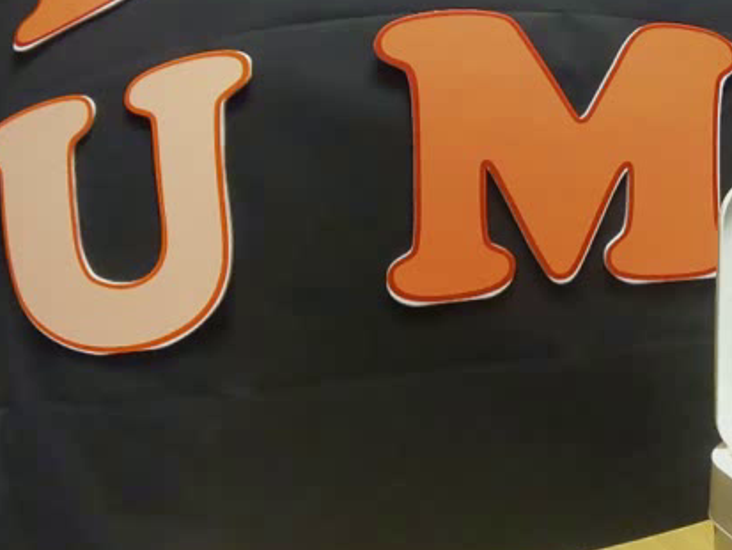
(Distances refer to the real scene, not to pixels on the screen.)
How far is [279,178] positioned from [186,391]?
0.236m

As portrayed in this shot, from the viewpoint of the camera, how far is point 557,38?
491 millimetres

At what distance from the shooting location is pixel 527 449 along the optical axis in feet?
1.731

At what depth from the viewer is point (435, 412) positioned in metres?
0.523

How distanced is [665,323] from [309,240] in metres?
0.362

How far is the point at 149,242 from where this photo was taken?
0.509 metres

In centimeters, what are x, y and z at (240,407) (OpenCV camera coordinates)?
(-12.5, 13.5, 52.3)

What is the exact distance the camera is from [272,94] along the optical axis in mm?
497

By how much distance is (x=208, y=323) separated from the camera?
20.31 inches

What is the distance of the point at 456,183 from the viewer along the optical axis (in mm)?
502

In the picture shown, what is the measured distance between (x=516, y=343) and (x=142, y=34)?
51.8cm

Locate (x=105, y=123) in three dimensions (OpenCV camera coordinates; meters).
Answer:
(-0.265, -0.173, 0.501)

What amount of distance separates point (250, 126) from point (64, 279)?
0.241m

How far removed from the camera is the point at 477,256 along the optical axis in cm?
50.8

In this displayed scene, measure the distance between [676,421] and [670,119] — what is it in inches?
14.49

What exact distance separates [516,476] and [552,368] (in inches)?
5.39

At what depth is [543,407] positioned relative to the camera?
1.715ft

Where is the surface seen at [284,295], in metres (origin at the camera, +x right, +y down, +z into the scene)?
(-0.075, 0.019, 0.513)
